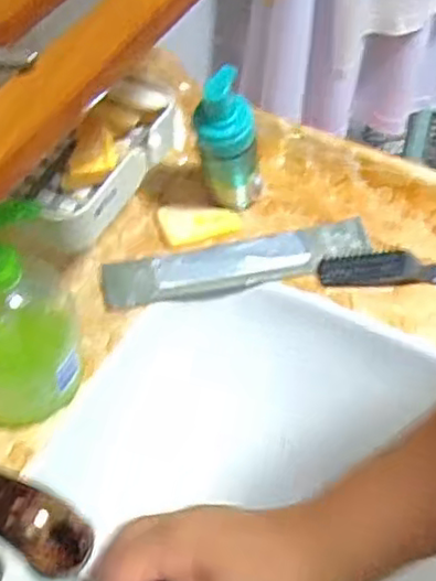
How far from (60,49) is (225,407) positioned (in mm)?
366

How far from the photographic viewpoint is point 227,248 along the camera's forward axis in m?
0.60

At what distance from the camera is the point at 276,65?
2.709 feet

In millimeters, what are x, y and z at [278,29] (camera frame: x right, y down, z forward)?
(68, -292, 790)

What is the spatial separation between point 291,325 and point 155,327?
0.11 metres

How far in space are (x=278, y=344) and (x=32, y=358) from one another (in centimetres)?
20.0

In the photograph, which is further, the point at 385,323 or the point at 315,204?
the point at 315,204

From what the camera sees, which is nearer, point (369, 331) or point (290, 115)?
point (369, 331)

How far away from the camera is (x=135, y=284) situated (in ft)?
1.86

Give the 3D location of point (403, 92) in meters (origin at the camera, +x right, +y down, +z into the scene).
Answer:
(0.242, -0.258, 0.934)

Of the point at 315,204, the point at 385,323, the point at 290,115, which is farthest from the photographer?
the point at 290,115

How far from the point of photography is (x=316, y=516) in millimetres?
350

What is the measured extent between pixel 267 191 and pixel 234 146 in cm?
9.7

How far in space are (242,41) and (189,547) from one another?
1.937ft

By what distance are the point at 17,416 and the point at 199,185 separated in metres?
0.26

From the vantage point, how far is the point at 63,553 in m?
0.30

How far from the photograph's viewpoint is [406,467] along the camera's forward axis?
340mm

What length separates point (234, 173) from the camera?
58.6 cm

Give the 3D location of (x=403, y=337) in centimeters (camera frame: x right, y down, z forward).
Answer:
(13.8, 3.4, 55.5)

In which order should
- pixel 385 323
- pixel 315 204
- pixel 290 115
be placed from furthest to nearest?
pixel 290 115 → pixel 315 204 → pixel 385 323

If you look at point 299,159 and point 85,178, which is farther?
point 299,159

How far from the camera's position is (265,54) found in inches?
31.96

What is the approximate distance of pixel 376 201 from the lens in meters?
0.61
